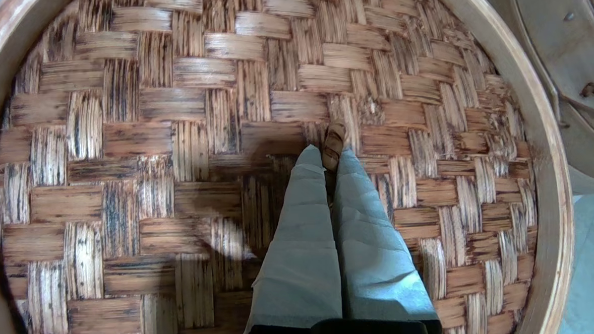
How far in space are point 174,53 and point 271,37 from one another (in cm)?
4.1

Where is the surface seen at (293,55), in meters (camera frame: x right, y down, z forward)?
(-0.001, -0.049, 0.146)

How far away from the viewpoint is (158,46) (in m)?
0.129

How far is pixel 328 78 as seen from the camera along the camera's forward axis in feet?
0.488

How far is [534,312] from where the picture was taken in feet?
0.487

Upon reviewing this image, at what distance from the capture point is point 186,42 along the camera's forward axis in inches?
5.20

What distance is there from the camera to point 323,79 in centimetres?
14.8

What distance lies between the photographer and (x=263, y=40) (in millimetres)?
142

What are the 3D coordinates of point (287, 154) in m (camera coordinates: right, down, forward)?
(-0.004, -0.005, 0.137)

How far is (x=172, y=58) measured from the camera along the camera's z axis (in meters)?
0.130

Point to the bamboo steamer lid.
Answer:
(178, 139)

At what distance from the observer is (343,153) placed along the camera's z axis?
12.7 cm
